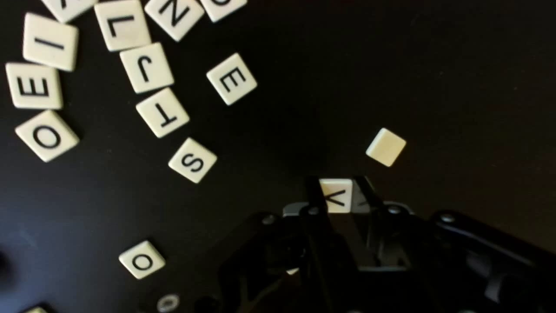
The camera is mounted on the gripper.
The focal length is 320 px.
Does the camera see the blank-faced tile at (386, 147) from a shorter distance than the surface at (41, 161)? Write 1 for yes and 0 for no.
0
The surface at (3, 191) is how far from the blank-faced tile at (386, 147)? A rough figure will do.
approx. 21 cm
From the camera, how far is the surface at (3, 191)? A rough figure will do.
approx. 16 cm
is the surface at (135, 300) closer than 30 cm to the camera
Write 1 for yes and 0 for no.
1
